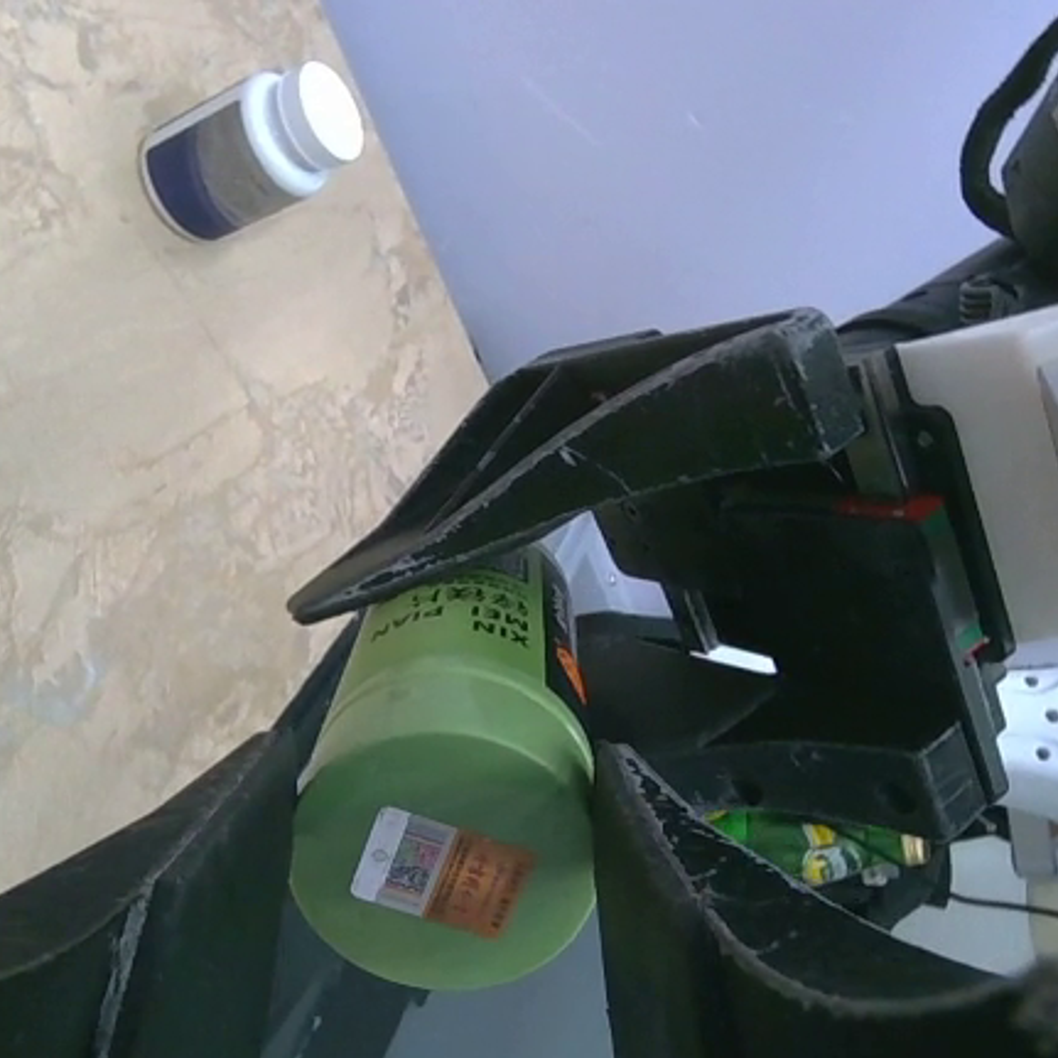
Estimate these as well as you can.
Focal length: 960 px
Measure longest side of the small white-capped bottle at pixel column 263, row 146. Use m. Just the number.
Answer: 0.097
Please identify which of the green bottle at pixel column 443, row 840 and the small white-capped bottle at pixel column 263, row 146 is nearest the camera.
Answer: green bottle
